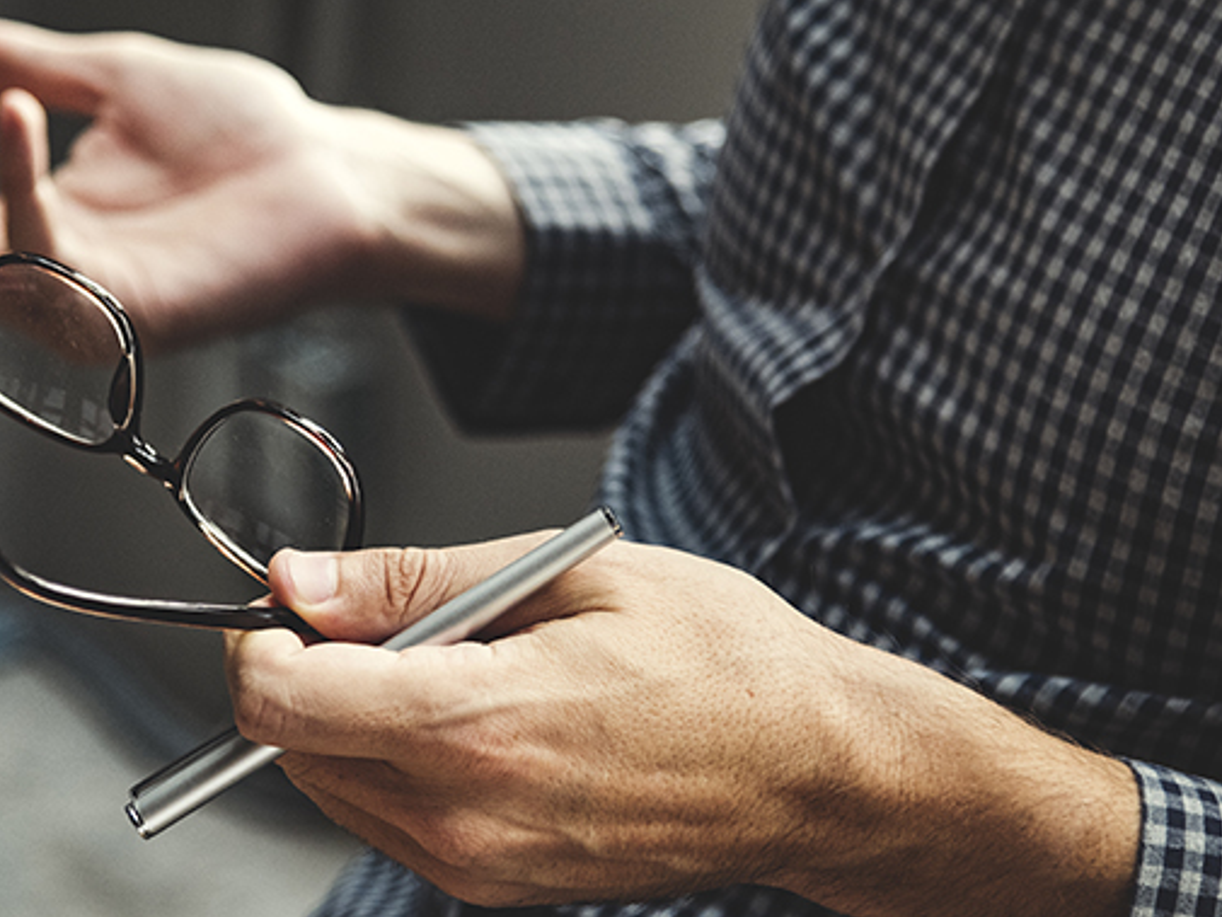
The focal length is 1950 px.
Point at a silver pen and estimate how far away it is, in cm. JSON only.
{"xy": [431, 630], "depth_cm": 44.5}
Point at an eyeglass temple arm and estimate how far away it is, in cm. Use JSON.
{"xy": [85, 598], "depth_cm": 43.2}
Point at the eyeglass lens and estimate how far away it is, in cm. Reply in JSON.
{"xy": [47, 352], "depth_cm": 49.4}
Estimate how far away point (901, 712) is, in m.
0.487
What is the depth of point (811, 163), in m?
0.650
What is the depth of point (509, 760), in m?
0.440
